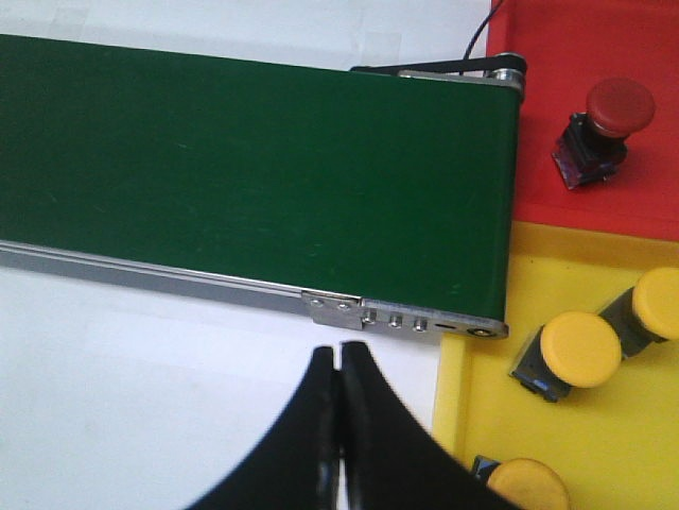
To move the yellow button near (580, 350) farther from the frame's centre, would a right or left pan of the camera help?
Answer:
left
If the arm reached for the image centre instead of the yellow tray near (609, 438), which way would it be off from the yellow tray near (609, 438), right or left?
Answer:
left
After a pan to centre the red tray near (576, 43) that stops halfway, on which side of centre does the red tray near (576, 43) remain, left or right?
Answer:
right
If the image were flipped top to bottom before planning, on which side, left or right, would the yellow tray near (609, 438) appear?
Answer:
right
